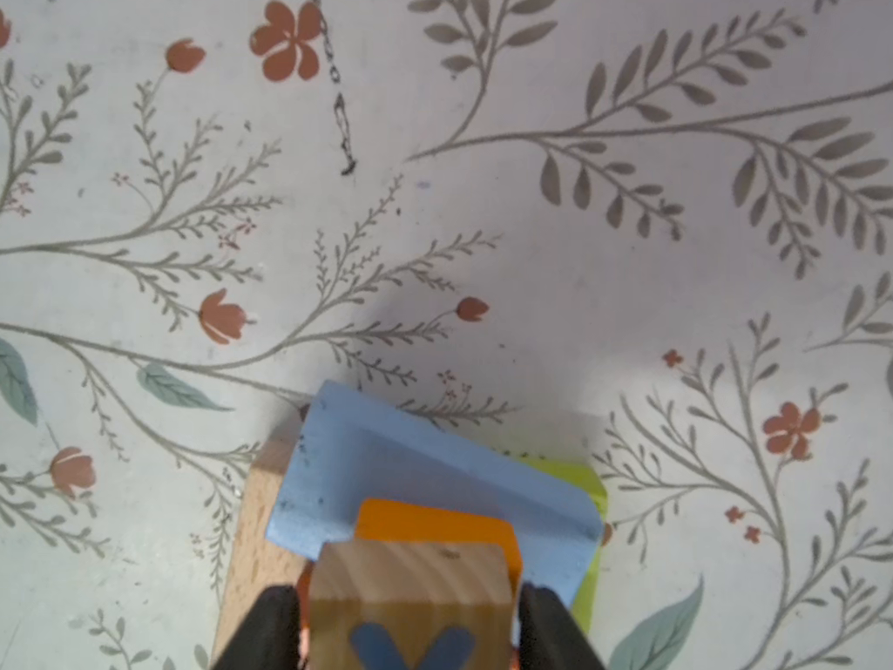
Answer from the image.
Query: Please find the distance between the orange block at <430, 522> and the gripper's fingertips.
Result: 18 mm.
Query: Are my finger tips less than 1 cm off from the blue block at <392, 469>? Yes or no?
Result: No.
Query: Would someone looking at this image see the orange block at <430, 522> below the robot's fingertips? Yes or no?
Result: No.
